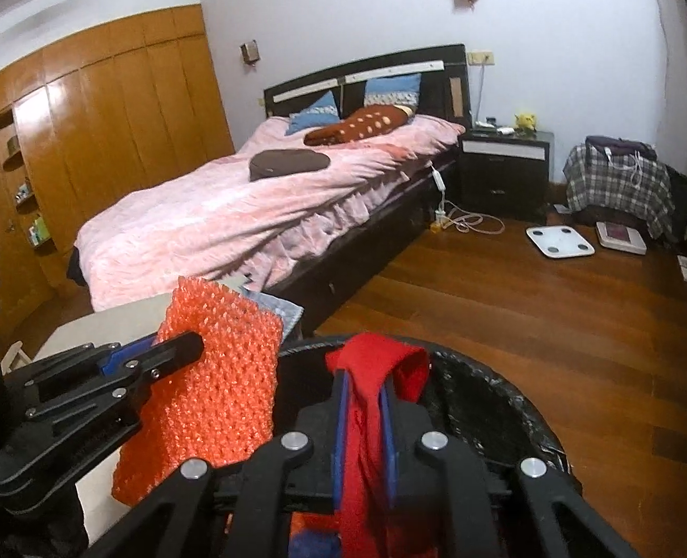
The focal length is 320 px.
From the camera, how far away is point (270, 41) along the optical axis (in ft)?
7.608

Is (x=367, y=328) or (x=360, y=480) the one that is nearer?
(x=360, y=480)

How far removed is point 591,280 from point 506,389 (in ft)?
3.874

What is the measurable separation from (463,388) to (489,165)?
1.564m

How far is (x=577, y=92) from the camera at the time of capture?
121.4cm

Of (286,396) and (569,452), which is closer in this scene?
(286,396)

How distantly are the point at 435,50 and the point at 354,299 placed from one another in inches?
64.97

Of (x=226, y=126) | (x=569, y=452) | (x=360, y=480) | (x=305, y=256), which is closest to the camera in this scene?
(x=360, y=480)

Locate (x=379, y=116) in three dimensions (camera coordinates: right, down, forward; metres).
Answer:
(0.187, -0.895, 1.604)

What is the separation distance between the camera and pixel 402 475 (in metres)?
0.066

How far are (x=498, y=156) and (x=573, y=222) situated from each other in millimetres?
549

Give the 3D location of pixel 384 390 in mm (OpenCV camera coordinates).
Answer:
(13, 37, 102)

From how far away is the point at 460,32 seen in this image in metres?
1.453

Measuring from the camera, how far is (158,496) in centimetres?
5.4

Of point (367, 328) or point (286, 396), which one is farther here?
point (367, 328)

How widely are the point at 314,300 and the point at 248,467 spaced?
40.69 inches

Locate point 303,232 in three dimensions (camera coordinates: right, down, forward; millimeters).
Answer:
(-131, -151, 1046)

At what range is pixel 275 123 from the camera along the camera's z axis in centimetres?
242.2

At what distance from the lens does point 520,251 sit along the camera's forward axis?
4.264 ft

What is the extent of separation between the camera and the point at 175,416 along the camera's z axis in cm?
14.6

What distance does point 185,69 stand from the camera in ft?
8.776

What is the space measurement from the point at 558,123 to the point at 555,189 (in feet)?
1.319

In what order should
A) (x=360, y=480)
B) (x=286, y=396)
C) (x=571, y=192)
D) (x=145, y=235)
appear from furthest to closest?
(x=571, y=192), (x=145, y=235), (x=286, y=396), (x=360, y=480)
